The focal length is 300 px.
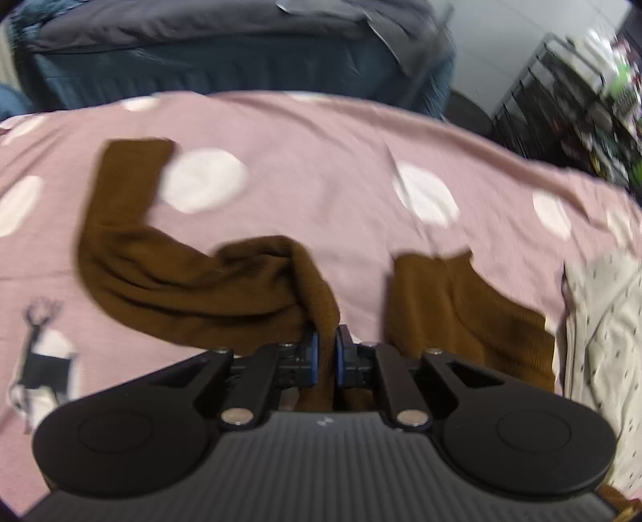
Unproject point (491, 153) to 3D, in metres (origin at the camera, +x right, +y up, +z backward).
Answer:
(0.198, 0.121, -0.295)

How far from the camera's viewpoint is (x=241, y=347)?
0.504 feet

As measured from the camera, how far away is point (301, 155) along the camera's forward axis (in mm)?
250

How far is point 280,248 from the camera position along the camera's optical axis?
0.17m

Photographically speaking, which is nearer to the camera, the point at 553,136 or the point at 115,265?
the point at 115,265

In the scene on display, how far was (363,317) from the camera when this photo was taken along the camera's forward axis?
190 mm

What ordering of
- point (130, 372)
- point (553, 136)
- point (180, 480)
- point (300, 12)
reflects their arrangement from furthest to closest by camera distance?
point (553, 136), point (300, 12), point (130, 372), point (180, 480)

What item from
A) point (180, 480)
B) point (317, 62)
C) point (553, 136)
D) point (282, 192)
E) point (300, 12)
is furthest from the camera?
point (553, 136)

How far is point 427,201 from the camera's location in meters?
0.26

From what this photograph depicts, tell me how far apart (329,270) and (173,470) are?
16.6 centimetres

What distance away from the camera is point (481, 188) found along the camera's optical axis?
28.8 cm

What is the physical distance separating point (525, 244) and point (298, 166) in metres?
0.24

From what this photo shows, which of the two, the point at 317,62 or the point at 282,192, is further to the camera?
the point at 317,62

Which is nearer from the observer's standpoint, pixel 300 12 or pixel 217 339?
pixel 217 339

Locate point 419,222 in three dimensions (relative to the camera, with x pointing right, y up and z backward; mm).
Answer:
(82, 29, -242)

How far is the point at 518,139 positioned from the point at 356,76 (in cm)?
81.7

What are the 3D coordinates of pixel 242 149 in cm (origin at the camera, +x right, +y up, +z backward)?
(-6.8, 9.3, -24.0)

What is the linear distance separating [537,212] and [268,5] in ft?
2.02

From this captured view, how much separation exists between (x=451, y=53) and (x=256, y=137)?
601mm

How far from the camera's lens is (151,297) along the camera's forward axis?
15.9cm

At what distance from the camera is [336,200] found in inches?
9.16

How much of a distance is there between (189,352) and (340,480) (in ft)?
0.46

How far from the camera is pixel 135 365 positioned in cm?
14.3
